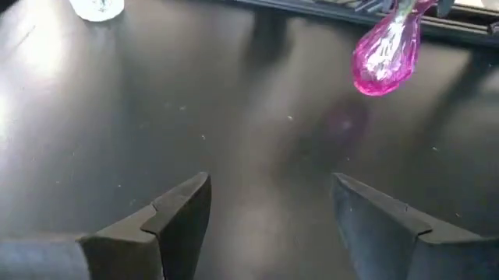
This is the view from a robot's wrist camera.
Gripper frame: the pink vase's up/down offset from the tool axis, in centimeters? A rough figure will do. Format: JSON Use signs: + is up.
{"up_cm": 6}
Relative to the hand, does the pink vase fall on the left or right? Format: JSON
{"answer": "right"}
